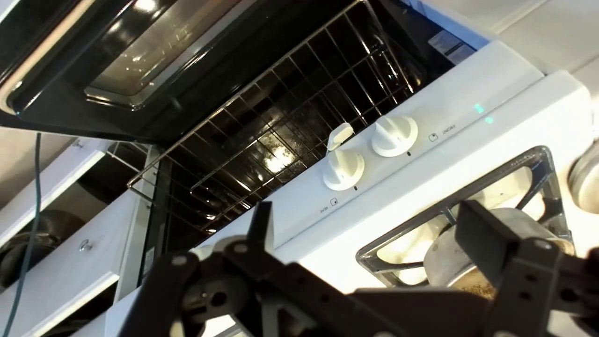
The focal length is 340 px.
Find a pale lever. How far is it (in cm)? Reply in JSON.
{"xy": [340, 135], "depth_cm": 47.0}
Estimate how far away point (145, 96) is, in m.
0.72
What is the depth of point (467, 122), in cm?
39.3
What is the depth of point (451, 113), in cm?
40.7
